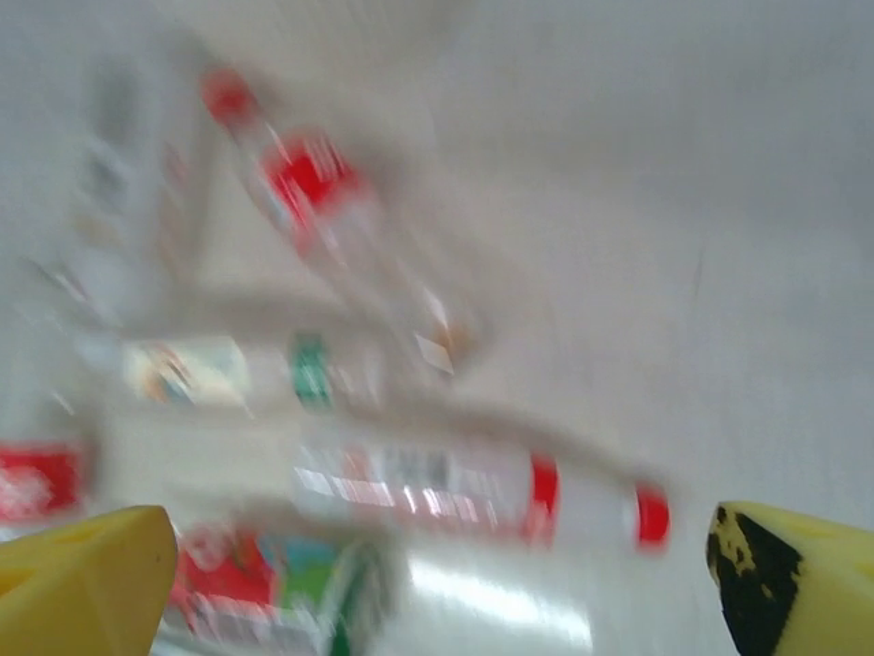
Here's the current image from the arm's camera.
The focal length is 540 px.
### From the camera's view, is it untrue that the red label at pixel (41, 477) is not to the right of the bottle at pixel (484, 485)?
No

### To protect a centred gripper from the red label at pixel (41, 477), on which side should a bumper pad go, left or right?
Left

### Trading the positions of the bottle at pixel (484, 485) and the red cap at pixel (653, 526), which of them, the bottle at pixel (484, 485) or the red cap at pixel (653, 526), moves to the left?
The red cap

